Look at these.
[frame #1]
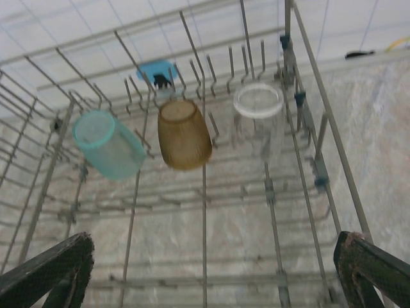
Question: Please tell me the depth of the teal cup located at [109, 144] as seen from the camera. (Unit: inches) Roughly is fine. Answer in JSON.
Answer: {"estimate_in": 12}

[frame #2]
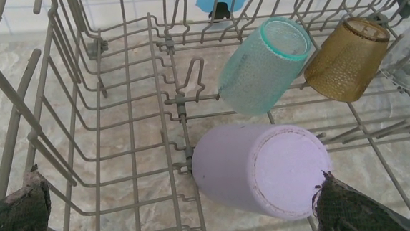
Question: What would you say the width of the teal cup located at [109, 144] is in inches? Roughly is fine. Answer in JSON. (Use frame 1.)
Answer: {"estimate_in": 3}

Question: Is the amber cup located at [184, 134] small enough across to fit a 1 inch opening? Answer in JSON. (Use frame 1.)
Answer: {"estimate": false}

